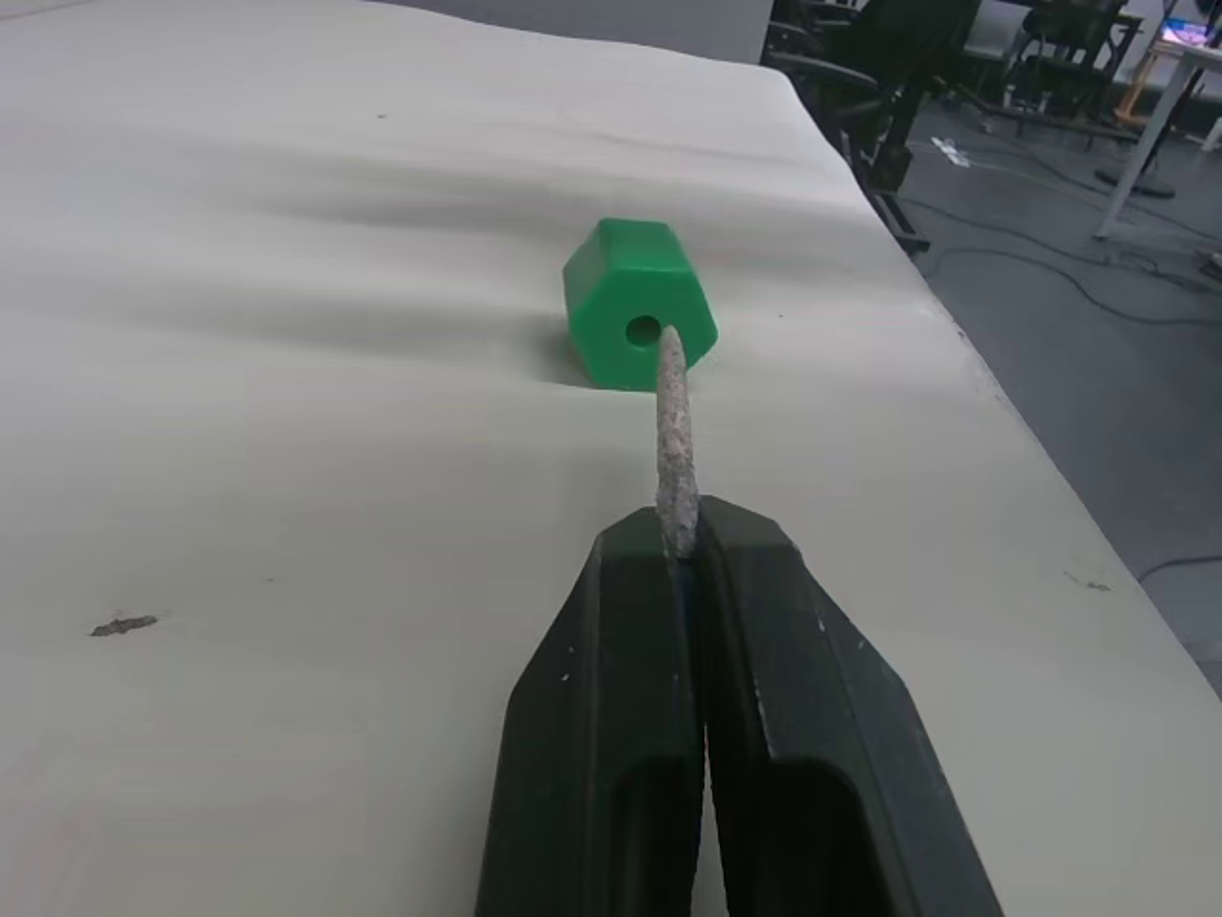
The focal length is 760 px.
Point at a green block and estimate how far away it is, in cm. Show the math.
Pixel: (631, 277)
Edges: (570, 334), (693, 272)
Size in the image = √((693 − 570)² + (334 − 272)²) = 138 px
Physical size ≈ 2.8 cm
Depth = focal length × physical size ÷ size in the image = 760 × 2.8 ÷ 138 = 15.4 cm
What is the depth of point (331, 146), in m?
0.267
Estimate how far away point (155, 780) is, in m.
0.086
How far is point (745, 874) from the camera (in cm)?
6.3
